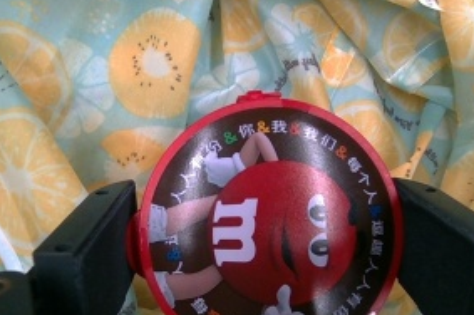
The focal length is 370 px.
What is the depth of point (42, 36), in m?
0.152
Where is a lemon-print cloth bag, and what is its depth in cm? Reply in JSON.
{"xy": [153, 57], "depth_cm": 15.8}
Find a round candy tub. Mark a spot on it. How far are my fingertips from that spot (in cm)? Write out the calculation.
Where the fingertips would meet: at (259, 197), depth ≈ 11.2 cm
Round candy tub: at (265, 233), depth ≈ 8.6 cm
Forward = object depth − fingertip depth = 8.6 − 11.2 = -2.6 cm
Right of the fingertips ≈ -0.1 cm
Down from the fingertips ≈ 0.7 cm
Distance = √(forward² + right² + down²) = √((-2.6)² + (-0.1)² + 0.7²) = 2.7 cm
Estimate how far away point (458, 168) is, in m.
0.167
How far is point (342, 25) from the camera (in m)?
0.176
